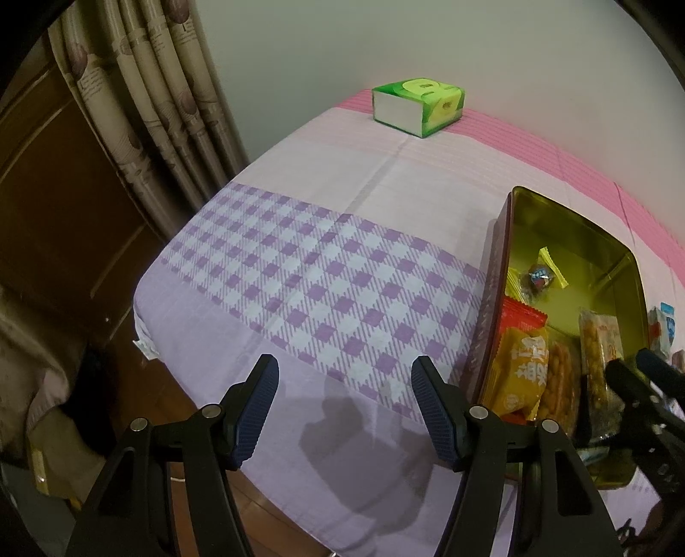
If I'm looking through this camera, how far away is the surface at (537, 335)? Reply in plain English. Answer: 12.8 cm.
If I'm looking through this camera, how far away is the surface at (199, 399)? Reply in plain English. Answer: 17.2 cm.
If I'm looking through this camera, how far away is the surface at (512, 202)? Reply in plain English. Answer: 18.0 cm.
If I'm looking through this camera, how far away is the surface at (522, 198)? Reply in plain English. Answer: 19.6 cm.
